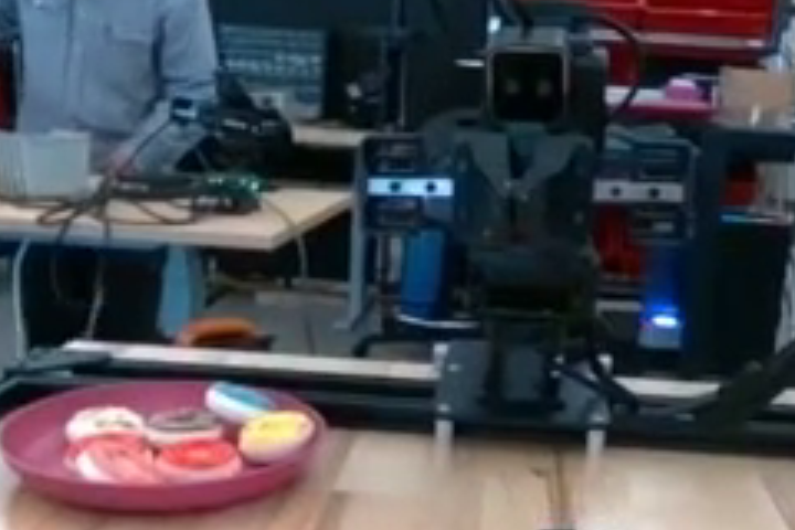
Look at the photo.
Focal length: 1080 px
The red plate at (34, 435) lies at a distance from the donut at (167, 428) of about 0.08m.
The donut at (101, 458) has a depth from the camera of 0.63m.
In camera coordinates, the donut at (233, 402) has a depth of 0.72m.
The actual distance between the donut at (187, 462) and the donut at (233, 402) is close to 0.08m.
